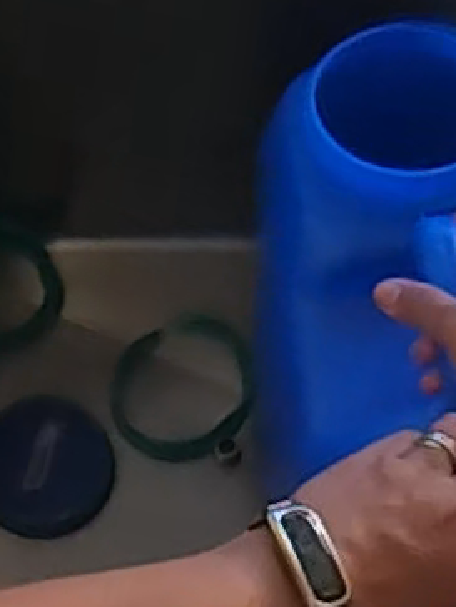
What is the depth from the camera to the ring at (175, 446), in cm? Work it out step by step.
Edges: (182, 317), (181, 461)
True size across the line of sight ~ 13.2 cm
Size in the image = sqrt((182 - 181)**2 + (461 - 317)**2) = 144 px
Focal length ~ 1080 px
Depth = focal length * true size / size in the image = 1080 * 13.2 / 144 = 99.0 cm
